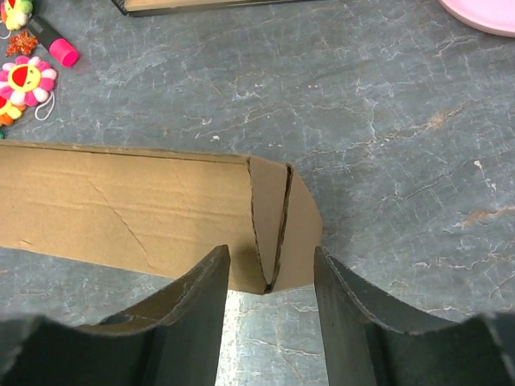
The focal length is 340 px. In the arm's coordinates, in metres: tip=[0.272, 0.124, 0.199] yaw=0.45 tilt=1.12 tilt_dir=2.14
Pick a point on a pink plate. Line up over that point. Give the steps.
Pink plate: pixel (512, 17)
Going straight down, the gripper lands at: (280, 258)
Error right in the image ≈ 0.198 m
Error up in the image ≈ 0.241 m
Image right, in the arm's axes = (cos(yaw), sin(yaw)) = (cos(0.45), sin(0.45)) = (0.900, 0.435)
Image up, in the arm's axes = (-sin(yaw), cos(yaw)) = (-0.435, 0.900)
Move = error right * image right + error up * image up = 0.198 * (0.900, 0.435) + 0.241 * (-0.435, 0.900) = (0.073, 0.303) m
Goal = tip + move = (0.272, 0.124) + (0.073, 0.303) = (0.345, 0.427) m
Distance to move = sqrt(0.073^2 + 0.303^2) = 0.312 m
Lined up already (within 0.02 m)? 0.312 >= 0.02, so no
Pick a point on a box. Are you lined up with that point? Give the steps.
Box: pixel (135, 209)
Going straight down, the gripper lands at: (280, 258)
Error right in the image ≈ -0.072 m
Error up in the image ≈ 0.025 m
Image right, in the arm's axes = (cos(yaw), sin(yaw)) = (cos(0.45), sin(0.45)) = (0.900, 0.435)
Image up, in the arm's axes = (-sin(yaw), cos(yaw)) = (-0.435, 0.900)
Move = error right * image right + error up * image up = -0.072 * (0.900, 0.435) + 0.025 * (-0.435, 0.900) = (-0.076, -0.009) m
Goal = tip + move = (0.272, 0.124) + (-0.076, -0.009) = (0.196, 0.115) m
Distance to move = sqrt((-0.076)^2 + (-0.009)^2) = 0.077 m
Lined up (within 0.02 m)? 0.077 >= 0.02, so no
